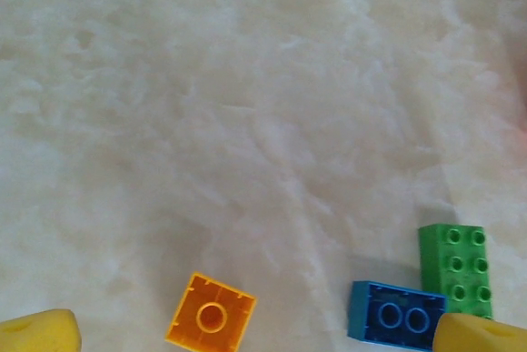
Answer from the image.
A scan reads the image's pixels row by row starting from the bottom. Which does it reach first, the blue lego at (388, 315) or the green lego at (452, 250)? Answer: the blue lego
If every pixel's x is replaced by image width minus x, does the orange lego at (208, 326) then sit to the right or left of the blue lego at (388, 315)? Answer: right
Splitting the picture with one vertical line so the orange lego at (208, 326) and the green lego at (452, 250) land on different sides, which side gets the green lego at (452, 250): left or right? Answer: right
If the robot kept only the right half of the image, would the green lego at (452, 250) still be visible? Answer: yes
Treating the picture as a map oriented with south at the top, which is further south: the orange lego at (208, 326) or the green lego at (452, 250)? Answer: the green lego
